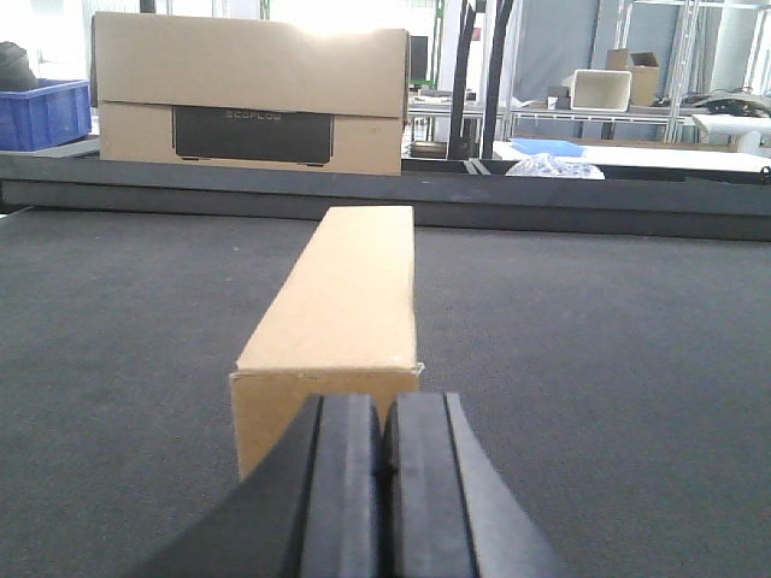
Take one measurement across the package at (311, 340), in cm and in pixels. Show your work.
Physical span: about 5.3 cm
Opposite edges: (245, 344), (416, 336)
Apparent span = sqrt((416 - 245)^2 + (344 - 336)^2) = 171 px
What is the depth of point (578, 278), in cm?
72.9
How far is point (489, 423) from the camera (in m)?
0.419
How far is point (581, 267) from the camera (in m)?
0.766
